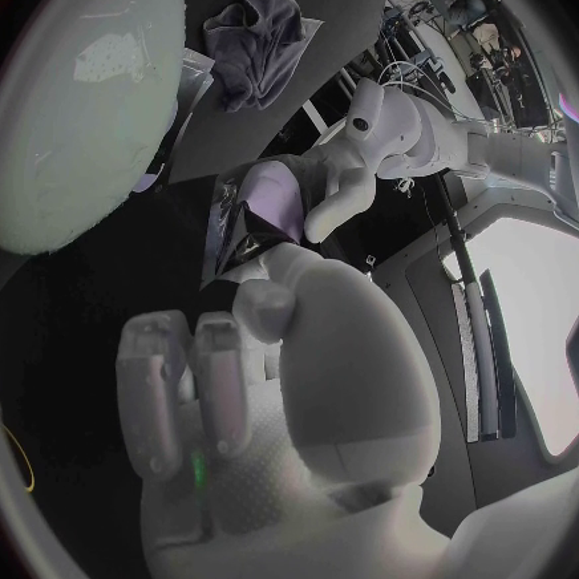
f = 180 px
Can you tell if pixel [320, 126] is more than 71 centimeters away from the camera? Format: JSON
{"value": true}

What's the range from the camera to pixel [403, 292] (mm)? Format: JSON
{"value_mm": 1968}

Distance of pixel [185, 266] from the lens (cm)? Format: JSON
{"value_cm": 62.6}

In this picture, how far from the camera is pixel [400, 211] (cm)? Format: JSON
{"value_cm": 221.4}

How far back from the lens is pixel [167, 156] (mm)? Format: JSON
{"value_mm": 250}

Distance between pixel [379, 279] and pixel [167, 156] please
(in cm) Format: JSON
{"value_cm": 278.9}

